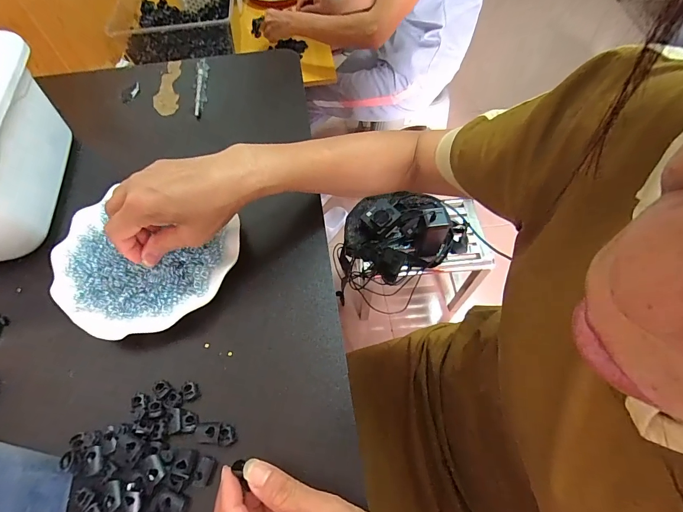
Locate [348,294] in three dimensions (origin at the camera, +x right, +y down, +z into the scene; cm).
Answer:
(1.8, 11.4, 104.8)

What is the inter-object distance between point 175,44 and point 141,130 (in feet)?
1.85

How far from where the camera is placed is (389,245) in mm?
858

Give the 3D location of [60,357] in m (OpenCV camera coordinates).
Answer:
(-0.265, 0.096, 0.319)

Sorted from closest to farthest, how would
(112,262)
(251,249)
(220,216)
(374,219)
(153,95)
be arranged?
(220,216)
(112,262)
(251,249)
(153,95)
(374,219)

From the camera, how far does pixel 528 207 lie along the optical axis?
0.29 m

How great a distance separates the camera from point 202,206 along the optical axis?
281 mm

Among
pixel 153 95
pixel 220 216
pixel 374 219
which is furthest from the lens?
pixel 374 219

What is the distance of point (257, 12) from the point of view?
98.6 cm

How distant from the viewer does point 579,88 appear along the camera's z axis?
0.24 m

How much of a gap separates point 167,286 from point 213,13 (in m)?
0.92

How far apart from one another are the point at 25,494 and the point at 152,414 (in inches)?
3.35

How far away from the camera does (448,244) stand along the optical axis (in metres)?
0.83

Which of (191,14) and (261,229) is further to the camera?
(191,14)

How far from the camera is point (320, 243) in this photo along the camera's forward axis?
39.8 cm

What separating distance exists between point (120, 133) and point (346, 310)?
29.97 inches

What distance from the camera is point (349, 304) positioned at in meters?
1.06

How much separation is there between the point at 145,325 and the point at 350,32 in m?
0.77

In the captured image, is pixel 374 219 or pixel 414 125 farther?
pixel 414 125

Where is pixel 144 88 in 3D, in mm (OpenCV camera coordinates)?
(-288, -245, 495)

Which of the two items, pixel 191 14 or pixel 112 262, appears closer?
pixel 112 262

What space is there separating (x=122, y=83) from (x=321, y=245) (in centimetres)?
40.2

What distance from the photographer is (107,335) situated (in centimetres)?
30.6
